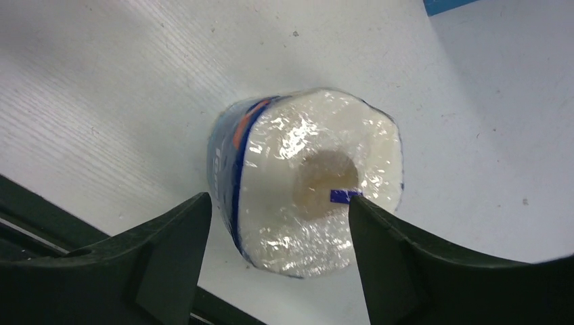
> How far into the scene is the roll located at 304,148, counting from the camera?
14.7 centimetres.
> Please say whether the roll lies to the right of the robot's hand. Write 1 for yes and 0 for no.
1
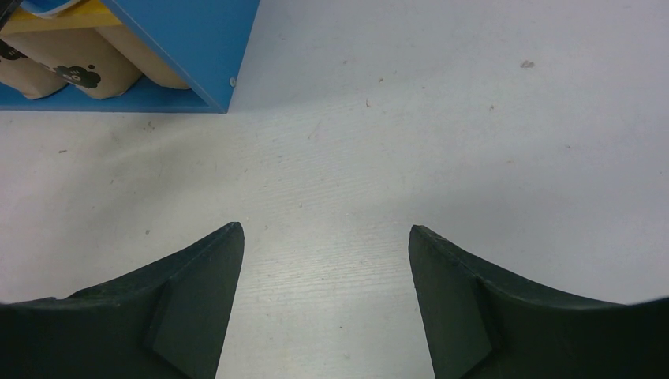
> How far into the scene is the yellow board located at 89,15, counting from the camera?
25.4 centimetres.
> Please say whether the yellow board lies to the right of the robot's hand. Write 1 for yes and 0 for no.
0
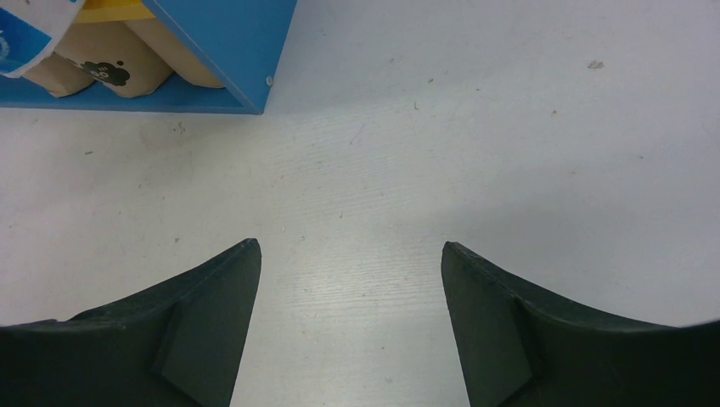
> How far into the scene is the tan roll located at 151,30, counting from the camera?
31.6 centimetres.
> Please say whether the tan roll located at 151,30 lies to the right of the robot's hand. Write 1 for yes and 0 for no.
0
